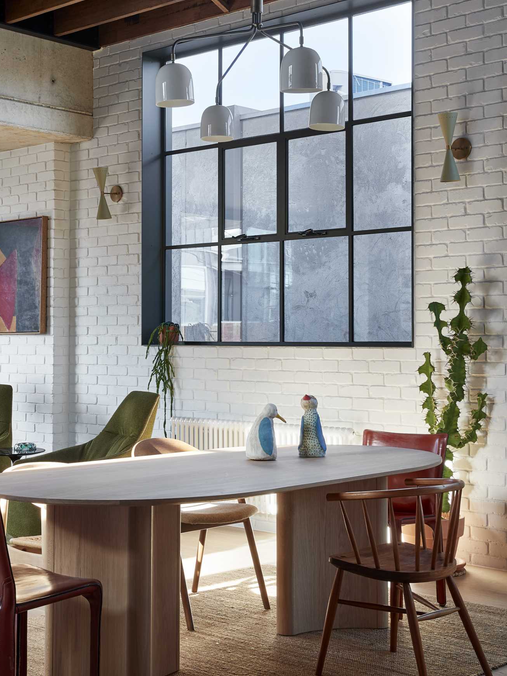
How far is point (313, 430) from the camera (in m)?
4.227
